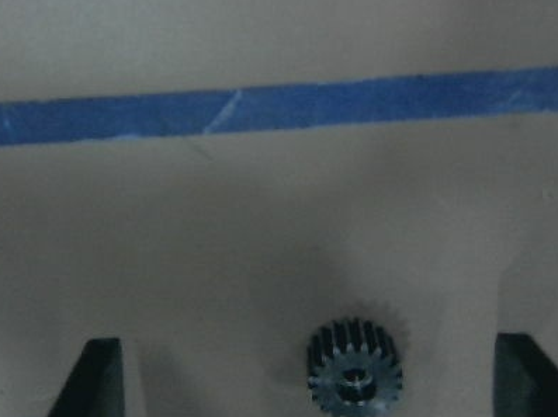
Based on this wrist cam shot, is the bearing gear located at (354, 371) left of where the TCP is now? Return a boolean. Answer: False
